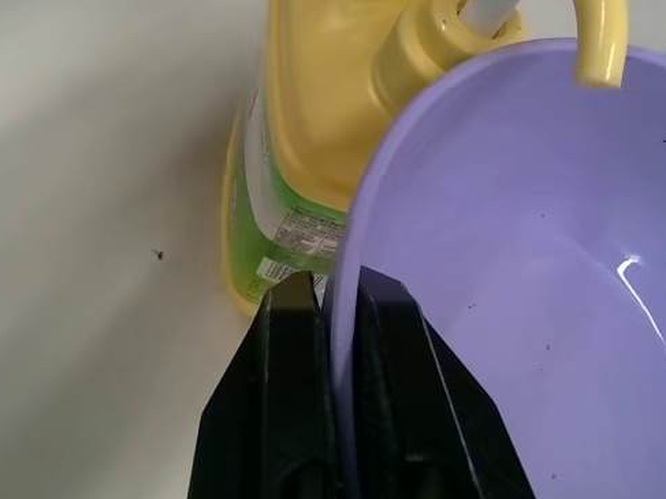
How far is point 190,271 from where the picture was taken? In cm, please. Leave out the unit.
23.1
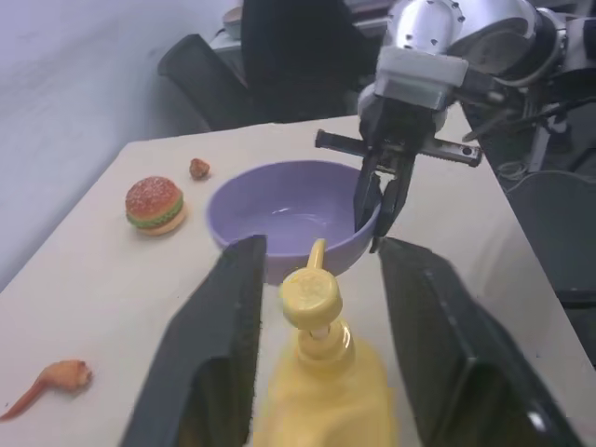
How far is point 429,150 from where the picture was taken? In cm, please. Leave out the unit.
25.7
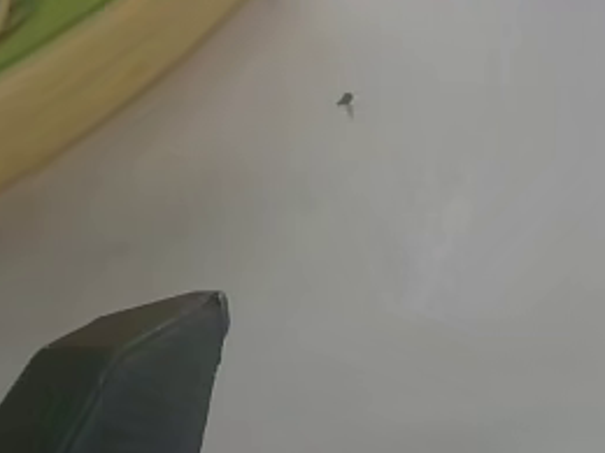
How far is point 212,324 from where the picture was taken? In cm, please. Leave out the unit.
10.1
